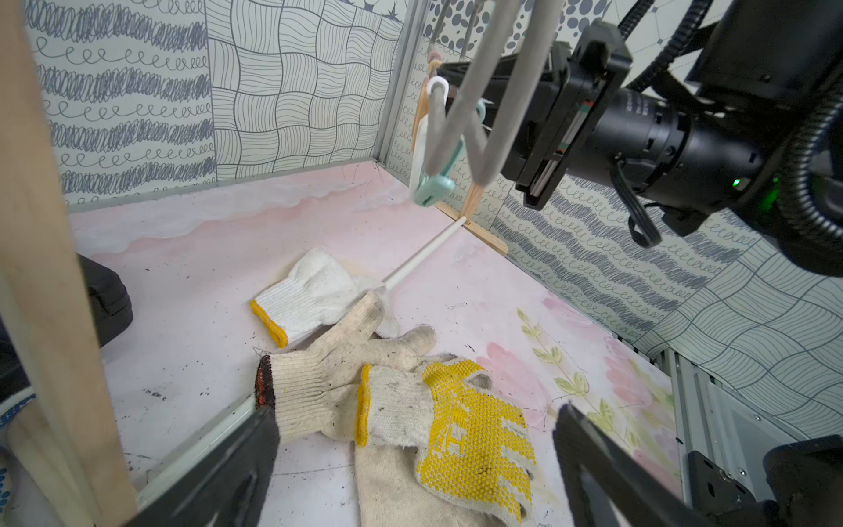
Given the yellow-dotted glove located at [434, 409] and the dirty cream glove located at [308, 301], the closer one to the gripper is the yellow-dotted glove.
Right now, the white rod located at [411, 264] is 374 mm from the gripper tips.
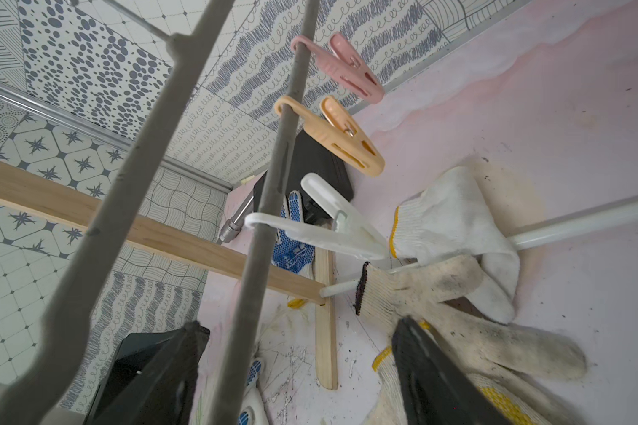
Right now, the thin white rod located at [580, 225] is 289 mm from the gripper tips.
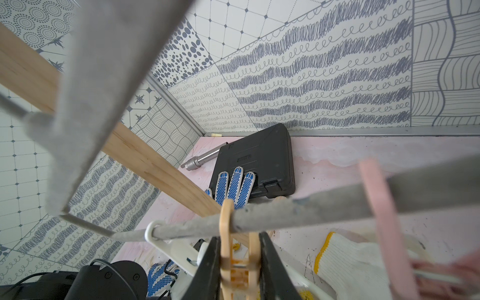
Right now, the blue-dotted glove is 321 mm from the gripper tips.
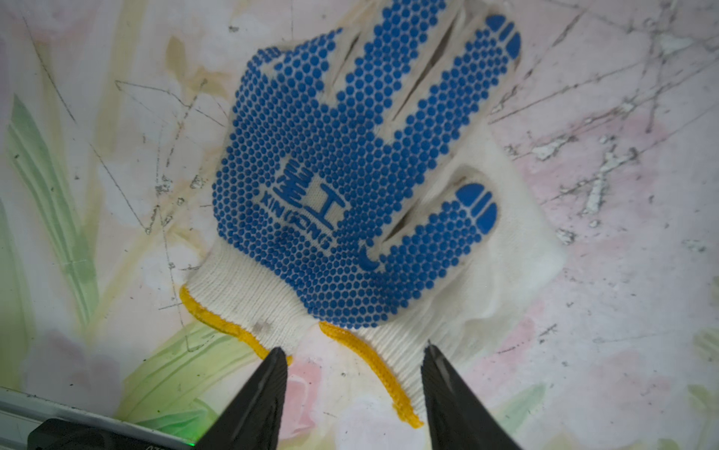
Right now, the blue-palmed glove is 64 mm from the gripper tips.
